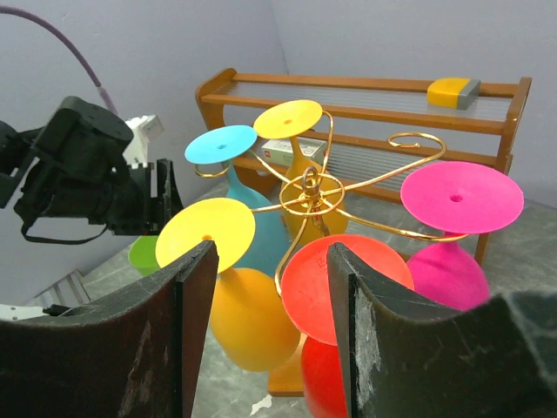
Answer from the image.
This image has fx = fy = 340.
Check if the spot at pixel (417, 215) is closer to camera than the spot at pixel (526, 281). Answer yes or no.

Yes.

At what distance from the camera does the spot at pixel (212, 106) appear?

24.4 in.

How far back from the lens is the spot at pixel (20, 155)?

12.1 in.

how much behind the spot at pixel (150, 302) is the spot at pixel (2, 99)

19.5 in.

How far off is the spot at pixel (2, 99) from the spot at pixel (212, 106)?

13.9 in.

